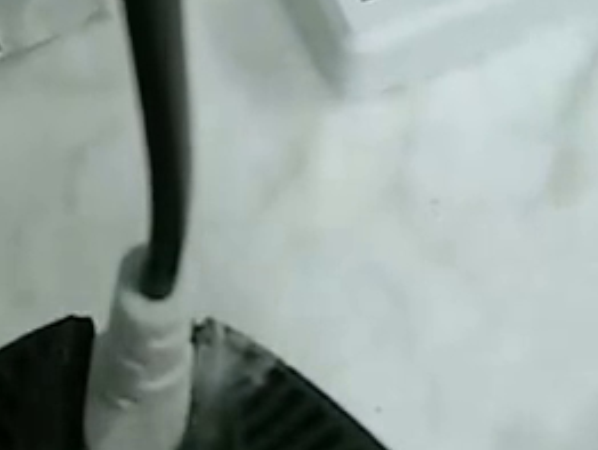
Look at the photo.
how far away is the surface at 60,23 from the camera in this shot
Roughly 7.2 in
What's the straight distance from the surface at 60,23 over to the surface at 37,12?
Roughly 0.2 in
Tell me the distance from the camera to the surface at 521,314.
Roughly 6.7 in
What is the depth value of the surface at 133,122?
Roughly 7.2 in
Work out how far the surface at 133,122 is from the surface at 521,314.
Roughly 2.8 in
Is the gap between the camera and the surface at 469,245 smaller than 10 in?
Yes
